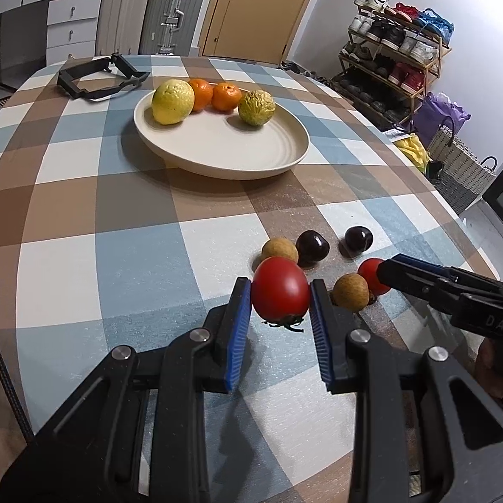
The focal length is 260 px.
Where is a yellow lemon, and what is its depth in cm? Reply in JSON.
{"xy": [172, 100], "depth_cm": 23.1}
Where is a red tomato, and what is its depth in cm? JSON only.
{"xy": [279, 294], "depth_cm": 11.2}
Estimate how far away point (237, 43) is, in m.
1.969
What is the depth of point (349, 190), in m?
0.293
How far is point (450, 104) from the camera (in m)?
1.089
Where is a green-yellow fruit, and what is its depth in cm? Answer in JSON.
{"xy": [257, 108], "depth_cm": 28.3}
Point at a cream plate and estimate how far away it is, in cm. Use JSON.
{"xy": [223, 152], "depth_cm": 25.7}
